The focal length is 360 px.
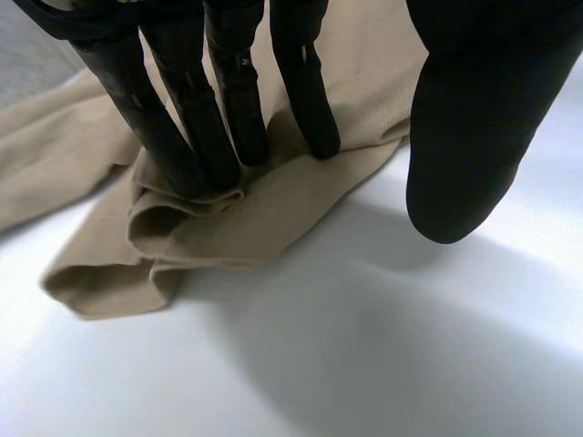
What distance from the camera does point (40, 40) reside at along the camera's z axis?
0.603 metres

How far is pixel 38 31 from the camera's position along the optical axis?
0.599 meters

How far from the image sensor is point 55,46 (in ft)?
2.029

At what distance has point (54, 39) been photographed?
24.23 inches
